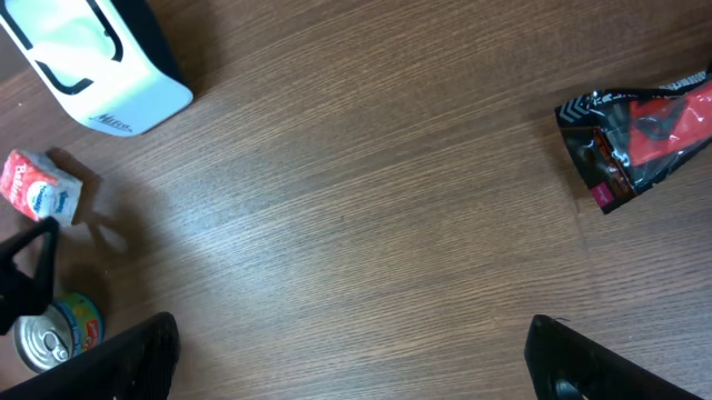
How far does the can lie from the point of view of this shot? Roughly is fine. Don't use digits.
Thirty-four centimetres
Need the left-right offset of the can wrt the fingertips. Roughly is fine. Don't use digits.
Left twenty-eight centimetres
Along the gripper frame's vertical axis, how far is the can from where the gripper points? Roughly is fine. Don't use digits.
Down nineteen centimetres
